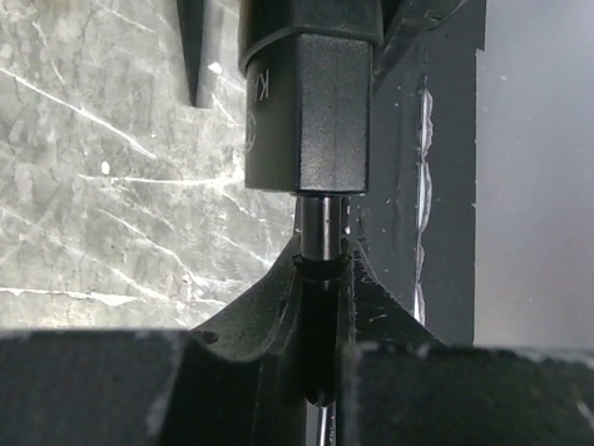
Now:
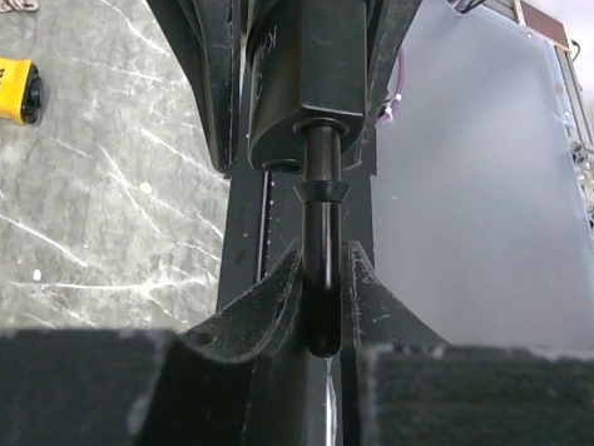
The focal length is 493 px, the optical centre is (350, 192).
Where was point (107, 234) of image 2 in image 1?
[175, 123]
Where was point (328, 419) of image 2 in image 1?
hidden
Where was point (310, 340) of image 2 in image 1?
on the gripper
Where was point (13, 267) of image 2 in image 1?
[80, 159]
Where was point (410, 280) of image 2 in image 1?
[516, 177]
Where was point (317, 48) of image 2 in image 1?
moved
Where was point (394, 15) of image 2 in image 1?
moved
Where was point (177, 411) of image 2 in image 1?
on the gripper
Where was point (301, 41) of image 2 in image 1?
moved
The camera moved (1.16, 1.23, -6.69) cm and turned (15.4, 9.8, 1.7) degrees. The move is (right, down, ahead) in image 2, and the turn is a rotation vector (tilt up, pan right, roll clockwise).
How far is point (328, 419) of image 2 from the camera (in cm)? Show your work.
Match in image 1: hidden, so can't triangulate
Depth by eye ~ 41.4 cm
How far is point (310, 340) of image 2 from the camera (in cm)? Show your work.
Match in image 1: it moves with the camera, so can't triangulate
Depth by eye ~ 10.9 cm
